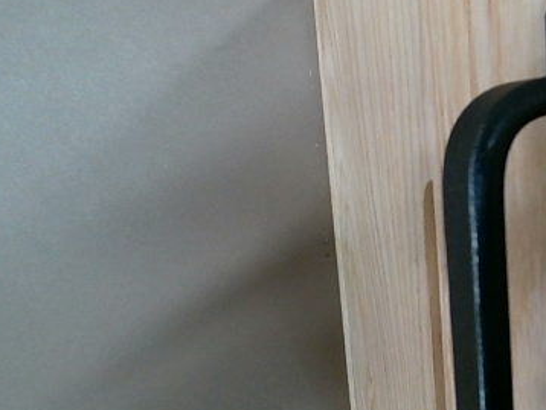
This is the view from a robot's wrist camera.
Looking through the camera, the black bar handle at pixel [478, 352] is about 0.10 m away.
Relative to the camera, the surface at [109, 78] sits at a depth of 0.33 m.
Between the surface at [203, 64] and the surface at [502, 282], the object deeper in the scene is the surface at [203, 64].
